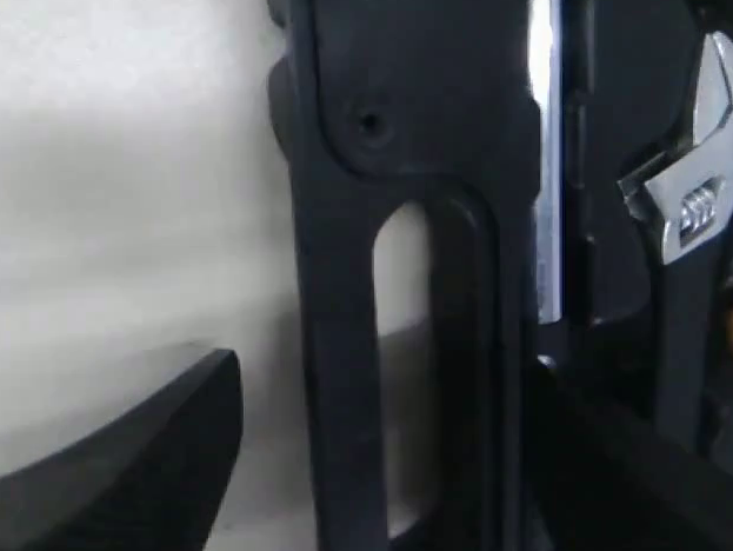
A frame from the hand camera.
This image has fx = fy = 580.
Q: what is distance between the steel wrench at (692, 192) and the hammer shaft at (545, 157)
Reply in plain English.
A: Taking depth into account, the steel wrench at (692, 192) and the hammer shaft at (545, 157) are 4.9 centimetres apart.
Q: How far is the hammer shaft at (545, 157) from me, looking through this camera? Reply in plain English.
A: The distance between the lens and the hammer shaft at (545, 157) is 13.3 centimetres.
Q: Where along the depth axis is the spot at (241, 463), counting from the camera? Reply in plain English.
A: Judging by eye, the spot at (241, 463) is 14.7 centimetres from the camera.
Q: Distance from camera: which is greater, the slotted handle at (333, 287) or the steel wrench at (692, 192)? Reply in plain English.
A: Of the slotted handle at (333, 287) and the steel wrench at (692, 192), the one with the larger depth is the steel wrench.
